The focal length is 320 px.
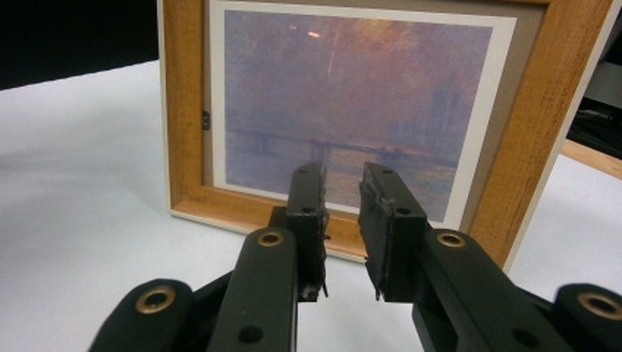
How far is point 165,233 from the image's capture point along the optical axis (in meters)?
0.248

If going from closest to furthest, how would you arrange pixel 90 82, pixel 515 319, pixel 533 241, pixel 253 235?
1. pixel 515 319
2. pixel 253 235
3. pixel 533 241
4. pixel 90 82

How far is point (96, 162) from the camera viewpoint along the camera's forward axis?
313mm

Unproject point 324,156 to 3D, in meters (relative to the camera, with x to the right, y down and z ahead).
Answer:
(0.010, -0.013, 0.220)

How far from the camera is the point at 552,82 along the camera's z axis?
0.553 ft

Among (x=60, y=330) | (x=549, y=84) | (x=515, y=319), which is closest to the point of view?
(x=515, y=319)

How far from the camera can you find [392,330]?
0.198m

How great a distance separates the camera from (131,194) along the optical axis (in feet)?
0.921

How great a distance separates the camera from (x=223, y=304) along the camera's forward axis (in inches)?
2.18

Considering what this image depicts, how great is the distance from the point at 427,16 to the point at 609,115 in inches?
84.38

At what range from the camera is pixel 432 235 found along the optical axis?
0.076m

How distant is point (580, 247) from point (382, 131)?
195 mm

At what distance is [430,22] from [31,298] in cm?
30.0

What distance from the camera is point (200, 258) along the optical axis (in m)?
0.232

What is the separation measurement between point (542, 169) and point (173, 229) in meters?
0.254

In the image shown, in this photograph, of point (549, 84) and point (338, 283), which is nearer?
point (549, 84)

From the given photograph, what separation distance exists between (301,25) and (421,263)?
16.7cm

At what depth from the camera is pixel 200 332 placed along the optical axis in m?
0.063

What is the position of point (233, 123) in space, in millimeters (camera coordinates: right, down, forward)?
(-55, -37, 228)

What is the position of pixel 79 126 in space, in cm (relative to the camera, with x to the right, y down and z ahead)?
(-26.1, -5.5, 35.8)

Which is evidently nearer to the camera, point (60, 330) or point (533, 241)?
point (60, 330)

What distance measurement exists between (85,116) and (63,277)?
0.767 feet

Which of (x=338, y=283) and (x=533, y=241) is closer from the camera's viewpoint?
(x=338, y=283)
